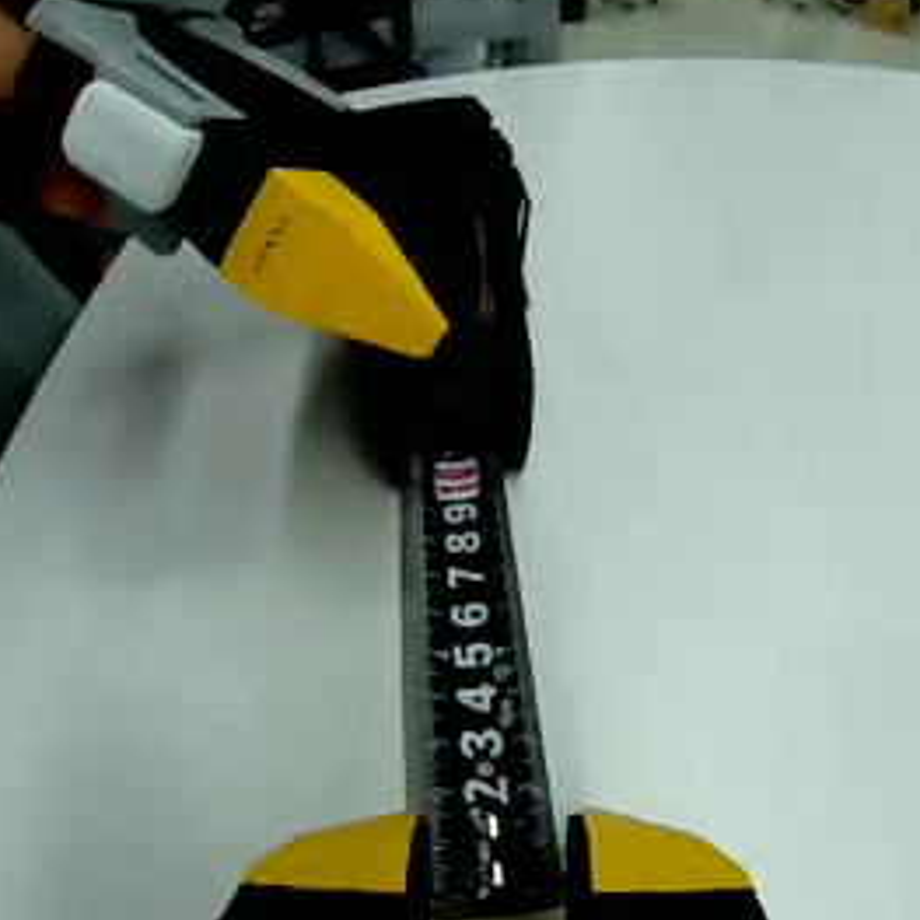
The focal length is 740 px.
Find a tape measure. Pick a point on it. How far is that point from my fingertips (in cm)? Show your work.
Where the fingertips would meet: at (522, 781), depth ~ 12.5 cm
Tape measure: at (470, 694), depth ~ 14.4 cm
Forward = object depth - fingertip depth = 14.4 - 12.5 = 1.9 cm
Right of the fingertips ~ -1.0 cm
Down from the fingertips ~ -1.1 cm
Distance = sqrt(forward**2 + right**2 + down**2) = sqrt(1.9**2 + (-1.0)**2 + (-1.1)**2) = 2.4 cm
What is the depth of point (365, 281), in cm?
15.7
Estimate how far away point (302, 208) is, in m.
0.15
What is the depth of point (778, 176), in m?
0.33
